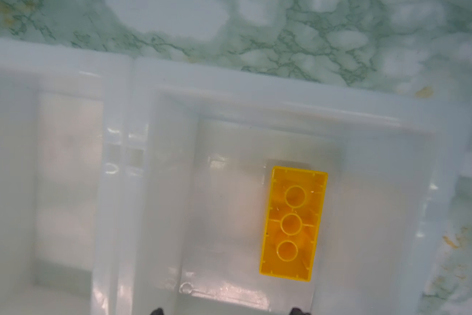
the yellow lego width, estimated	1.2 inches.
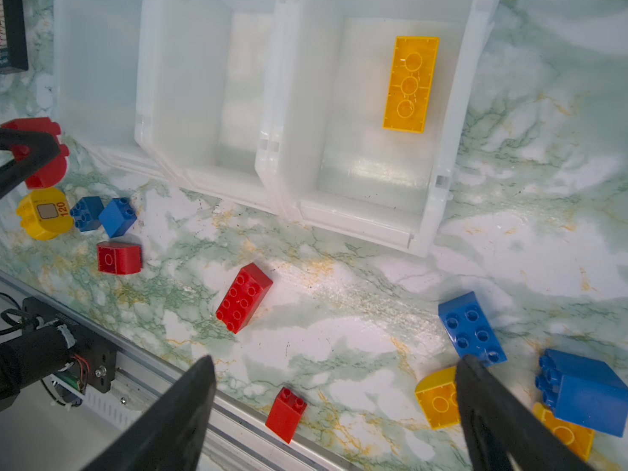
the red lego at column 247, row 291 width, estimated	1.4 inches.
